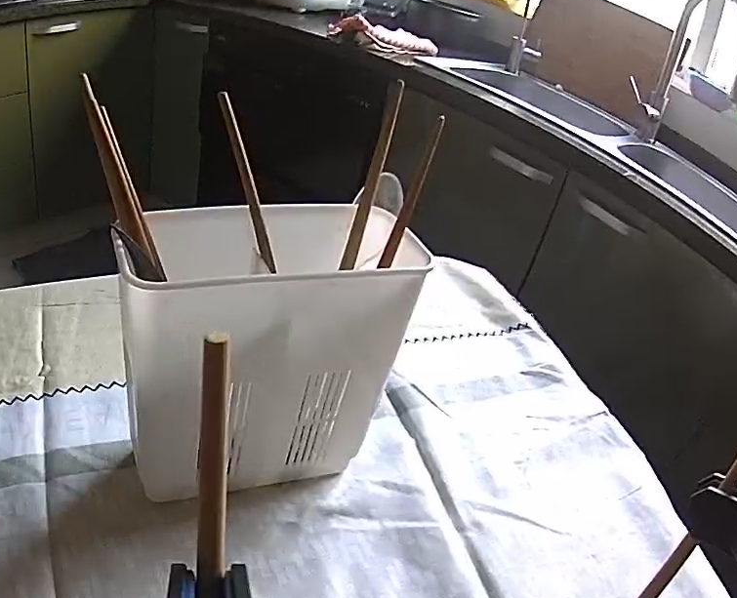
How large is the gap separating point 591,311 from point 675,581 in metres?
0.669

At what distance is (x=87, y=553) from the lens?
0.904ft

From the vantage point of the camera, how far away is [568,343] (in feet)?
3.443

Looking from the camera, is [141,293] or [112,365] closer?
[141,293]

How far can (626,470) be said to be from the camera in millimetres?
450

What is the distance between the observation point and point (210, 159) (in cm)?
164.0

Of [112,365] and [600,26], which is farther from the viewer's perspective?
[600,26]

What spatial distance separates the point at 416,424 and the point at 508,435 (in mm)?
76

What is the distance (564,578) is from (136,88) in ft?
5.837

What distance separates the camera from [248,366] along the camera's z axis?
0.898 ft

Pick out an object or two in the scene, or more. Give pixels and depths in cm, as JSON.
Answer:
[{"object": "upright wooden chopstick", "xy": [213, 462], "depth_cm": 11.2}, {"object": "white slotted utensil holder", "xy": [269, 365], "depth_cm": 28.0}, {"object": "sink", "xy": [689, 179], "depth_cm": 116.4}]

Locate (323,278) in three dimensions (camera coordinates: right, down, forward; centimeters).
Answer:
(-1.9, -0.9, 25.8)

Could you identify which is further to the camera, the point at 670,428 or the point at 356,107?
the point at 356,107

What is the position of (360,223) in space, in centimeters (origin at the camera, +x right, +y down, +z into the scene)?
(-0.3, -3.9, 31.0)

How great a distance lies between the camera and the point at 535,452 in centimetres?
43.6

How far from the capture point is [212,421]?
0.113 metres

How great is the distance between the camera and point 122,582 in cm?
26.8

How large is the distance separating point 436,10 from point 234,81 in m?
0.560
